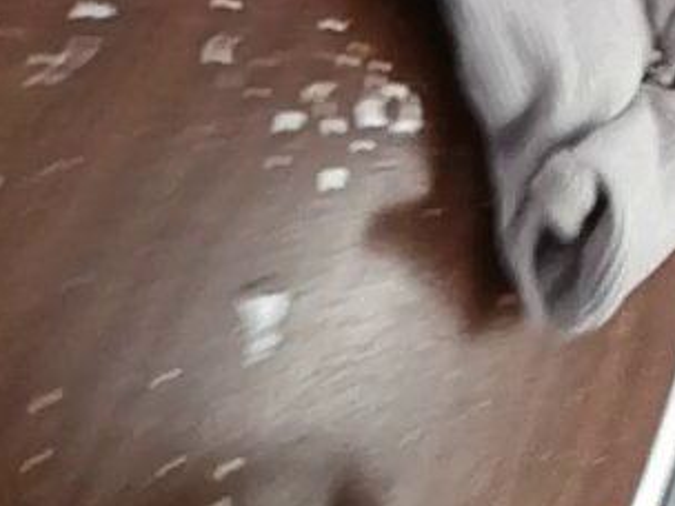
Input: What's the range from the camera to pixel x=96, y=336, in centimeters? No need to be exact.
Output: 12 cm
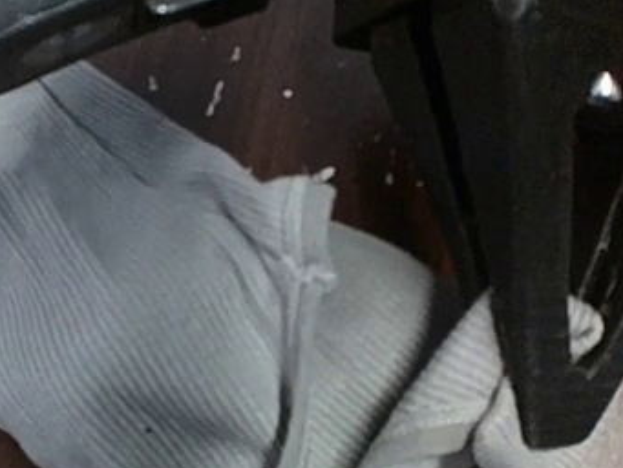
Input: What's the range from the camera to pixel x=234, y=262, in centimeters? No need to be exact.
Output: 11 cm
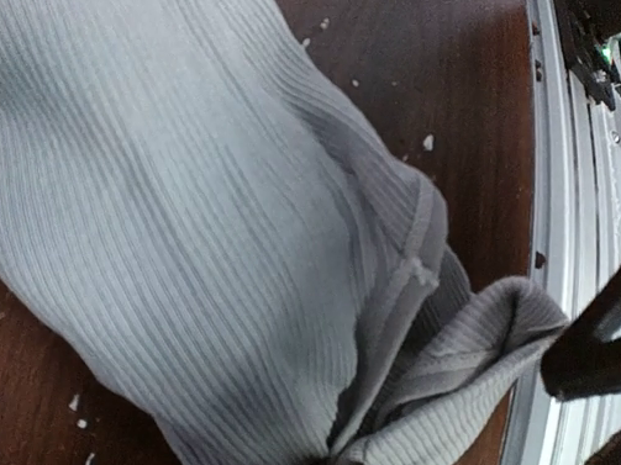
Input: What's the range from the camera to pixel x=273, y=269, in centimeters? No need to be exact.
Output: 7 cm
